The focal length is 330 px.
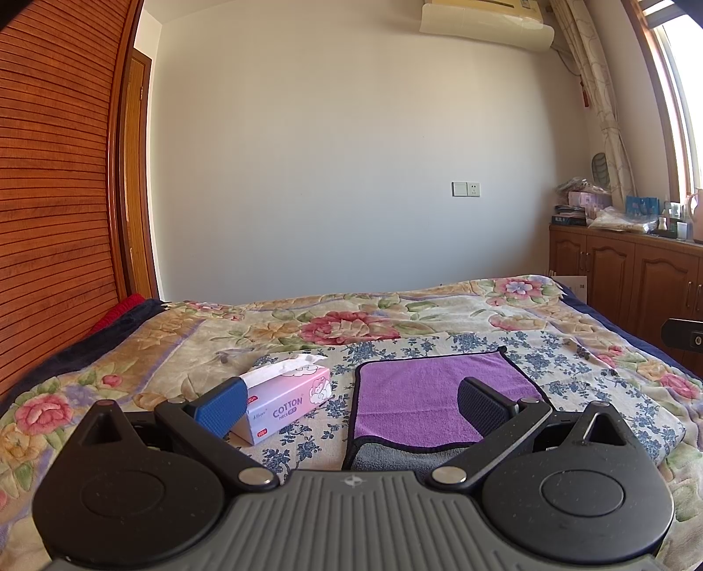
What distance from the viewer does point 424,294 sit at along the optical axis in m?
1.084

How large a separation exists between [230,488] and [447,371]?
0.532 metres

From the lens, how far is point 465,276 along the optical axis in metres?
1.900

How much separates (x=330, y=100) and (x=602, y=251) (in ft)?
5.578

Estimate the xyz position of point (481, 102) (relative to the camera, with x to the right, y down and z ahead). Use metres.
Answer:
(0.771, -1.231, 1.607)

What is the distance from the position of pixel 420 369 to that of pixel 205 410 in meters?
0.506

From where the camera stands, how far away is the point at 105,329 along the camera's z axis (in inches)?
27.29

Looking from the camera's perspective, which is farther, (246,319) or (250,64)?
(250,64)

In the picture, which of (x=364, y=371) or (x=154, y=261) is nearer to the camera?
(x=364, y=371)

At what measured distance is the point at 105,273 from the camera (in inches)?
30.78

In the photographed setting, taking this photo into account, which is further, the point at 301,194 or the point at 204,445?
the point at 301,194

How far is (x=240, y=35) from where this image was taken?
4.776 feet

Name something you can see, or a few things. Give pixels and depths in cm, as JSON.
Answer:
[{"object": "blue-flowered sheet", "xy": [585, 378], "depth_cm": 44.5}]

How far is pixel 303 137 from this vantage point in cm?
167.4

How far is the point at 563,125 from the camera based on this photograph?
63.38 inches

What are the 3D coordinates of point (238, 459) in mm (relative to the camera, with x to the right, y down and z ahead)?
(-27, 35, 66)

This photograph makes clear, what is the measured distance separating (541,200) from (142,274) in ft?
8.258

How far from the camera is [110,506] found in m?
0.040
